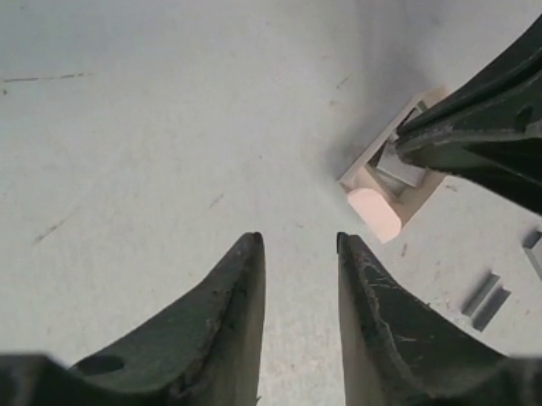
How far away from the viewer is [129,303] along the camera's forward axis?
224 mm

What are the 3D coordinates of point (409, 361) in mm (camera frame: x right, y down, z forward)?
(17, 19, 73)

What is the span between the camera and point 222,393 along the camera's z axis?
78mm

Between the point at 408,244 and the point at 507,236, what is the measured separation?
62 mm

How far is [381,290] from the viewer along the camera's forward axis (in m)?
0.104

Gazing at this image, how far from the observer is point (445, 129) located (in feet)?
0.680

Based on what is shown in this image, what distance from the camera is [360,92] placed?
0.250 meters

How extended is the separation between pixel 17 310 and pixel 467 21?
0.219m

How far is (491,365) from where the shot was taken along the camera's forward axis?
0.072m

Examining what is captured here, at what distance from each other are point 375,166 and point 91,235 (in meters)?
0.117

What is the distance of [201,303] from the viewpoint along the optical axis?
100 mm

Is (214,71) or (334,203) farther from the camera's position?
(334,203)

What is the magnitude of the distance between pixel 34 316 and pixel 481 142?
162 millimetres

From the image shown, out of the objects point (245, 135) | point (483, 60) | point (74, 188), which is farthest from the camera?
point (483, 60)

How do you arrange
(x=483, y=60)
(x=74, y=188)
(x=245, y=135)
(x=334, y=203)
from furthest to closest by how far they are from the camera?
(x=483, y=60) > (x=334, y=203) > (x=245, y=135) > (x=74, y=188)

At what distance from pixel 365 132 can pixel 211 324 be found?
0.178 metres

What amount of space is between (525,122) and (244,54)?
0.106 m

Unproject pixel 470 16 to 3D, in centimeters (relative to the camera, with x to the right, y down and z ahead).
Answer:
(9.2, -8.6, 26.9)

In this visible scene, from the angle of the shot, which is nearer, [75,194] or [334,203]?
[75,194]

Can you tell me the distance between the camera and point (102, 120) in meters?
0.210

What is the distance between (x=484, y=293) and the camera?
29.7cm

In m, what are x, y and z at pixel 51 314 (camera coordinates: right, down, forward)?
(-0.074, 0.038, 0.213)

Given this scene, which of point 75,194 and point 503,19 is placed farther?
point 503,19
